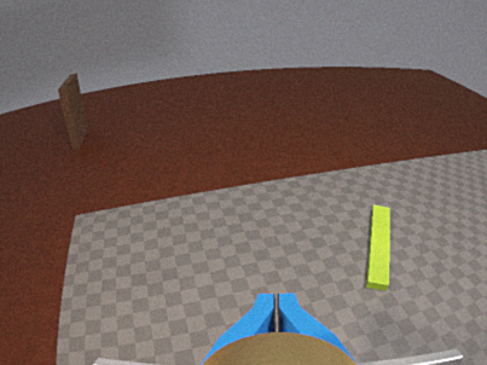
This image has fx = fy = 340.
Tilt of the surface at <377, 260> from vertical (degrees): 89°
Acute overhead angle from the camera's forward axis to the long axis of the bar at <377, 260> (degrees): 20°
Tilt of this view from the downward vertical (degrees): 56°
